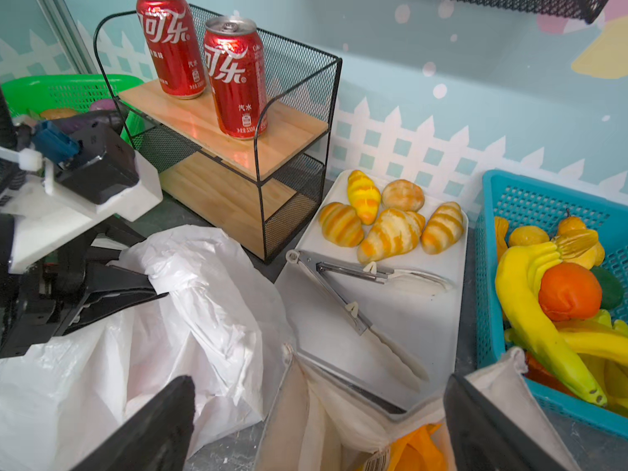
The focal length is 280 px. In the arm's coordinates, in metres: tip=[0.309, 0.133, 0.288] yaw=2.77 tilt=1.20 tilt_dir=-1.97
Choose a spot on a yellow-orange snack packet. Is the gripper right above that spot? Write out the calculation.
Yellow-orange snack packet: pixel (397, 467)
Going straight down, the gripper lands at: (304, 438)
Error right in the picture ≈ 0.075 m
Error up in the picture ≈ -0.007 m
Picture right, in the arm's axes = (cos(yaw), sin(yaw)) = (cos(2.77), sin(2.77)) = (-0.932, 0.363)
Picture up, in the arm's axes = (-sin(yaw), cos(yaw)) = (-0.363, -0.932)
Move = error right * picture right + error up * picture up = 0.075 * (-0.932, 0.363) + (-0.007) * (-0.363, -0.932) = (-0.067, 0.034) m
New position = tip + move = (0.309, 0.133) + (-0.067, 0.034) = (0.242, 0.167) m
Length of the move = sqrt((-0.067)^2 + 0.034^2) = 0.075 m
Lined up (within 0.02 m)? 0.075 >= 0.02, so no
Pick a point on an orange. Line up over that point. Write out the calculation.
Orange: pixel (570, 291)
Going straight down, the gripper lands at: (304, 438)
Error right in the picture ≈ 0.327 m
Error up in the picture ≈ 0.154 m
Picture right, in the arm's axes = (cos(yaw), sin(yaw)) = (cos(2.77), sin(2.77)) = (-0.932, 0.363)
Picture up, in the arm's axes = (-sin(yaw), cos(yaw)) = (-0.363, -0.932)
Move = error right * picture right + error up * picture up = 0.327 * (-0.932, 0.363) + 0.154 * (-0.363, -0.932) = (-0.361, -0.025) m
New position = tip + move = (0.309, 0.133) + (-0.361, -0.025) = (-0.052, 0.108) m
Length of the move = sqrt((-0.361)^2 + (-0.025)^2) = 0.362 m
Lined up before the move (within 0.02 m)? 0.362 >= 0.02, so no
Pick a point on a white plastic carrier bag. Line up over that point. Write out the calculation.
White plastic carrier bag: pixel (100, 386)
Going straight down, the gripper lands at: (304, 438)
Error right in the picture ≈ -0.158 m
Error up in the picture ≈ 0.038 m
Picture right, in the arm's axes = (cos(yaw), sin(yaw)) = (cos(2.77), sin(2.77)) = (-0.932, 0.363)
Picture up, in the arm's axes = (-sin(yaw), cos(yaw)) = (-0.363, -0.932)
Move = error right * picture right + error up * picture up = -0.158 * (-0.932, 0.363) + 0.038 * (-0.363, -0.932) = (0.133, -0.093) m
New position = tip + move = (0.309, 0.133) + (0.133, -0.093) = (0.442, 0.040) m
Length of the move = sqrt(0.133^2 + (-0.093)^2) = 0.162 m
Lined up before the move (within 0.02 m)? 0.162 >= 0.02, so no
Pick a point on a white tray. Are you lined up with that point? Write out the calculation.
White tray: pixel (401, 326)
Going straight down, the gripper lands at: (304, 438)
Error right in the picture ≈ 0.145 m
Error up in the picture ≈ 0.151 m
Picture right, in the arm's axes = (cos(yaw), sin(yaw)) = (cos(2.77), sin(2.77)) = (-0.932, 0.363)
Picture up, in the arm's axes = (-sin(yaw), cos(yaw)) = (-0.363, -0.932)
Move = error right * picture right + error up * picture up = 0.145 * (-0.932, 0.363) + 0.151 * (-0.363, -0.932) = (-0.190, -0.088) m
New position = tip + move = (0.309, 0.133) + (-0.190, -0.088) = (0.119, 0.045) m
Length of the move = sqrt((-0.190)^2 + (-0.088)^2) = 0.209 m
Lined up (within 0.02 m)? 0.209 >= 0.02, so no
